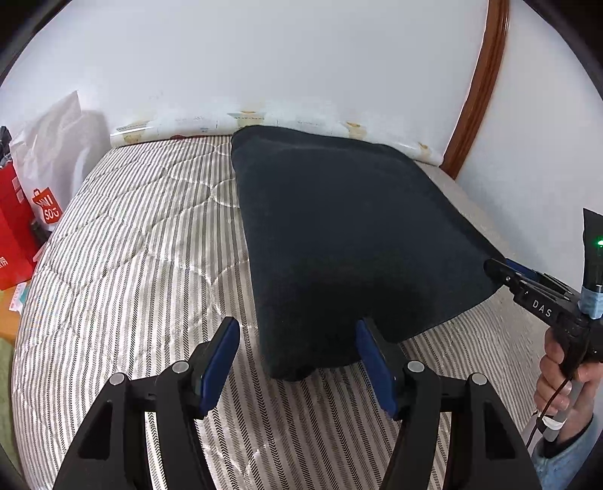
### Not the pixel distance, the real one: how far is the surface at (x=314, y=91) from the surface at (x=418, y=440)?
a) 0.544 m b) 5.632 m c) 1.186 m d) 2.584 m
a

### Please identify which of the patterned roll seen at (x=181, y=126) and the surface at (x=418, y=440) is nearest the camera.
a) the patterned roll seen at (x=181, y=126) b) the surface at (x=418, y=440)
b

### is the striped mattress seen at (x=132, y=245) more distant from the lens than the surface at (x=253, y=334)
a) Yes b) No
a

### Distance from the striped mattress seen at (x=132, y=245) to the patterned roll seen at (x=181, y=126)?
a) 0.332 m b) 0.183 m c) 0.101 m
a

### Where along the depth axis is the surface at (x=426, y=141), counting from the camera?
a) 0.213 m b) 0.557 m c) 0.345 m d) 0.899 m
b

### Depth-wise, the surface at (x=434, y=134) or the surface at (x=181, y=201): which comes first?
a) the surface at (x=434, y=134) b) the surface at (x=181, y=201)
b

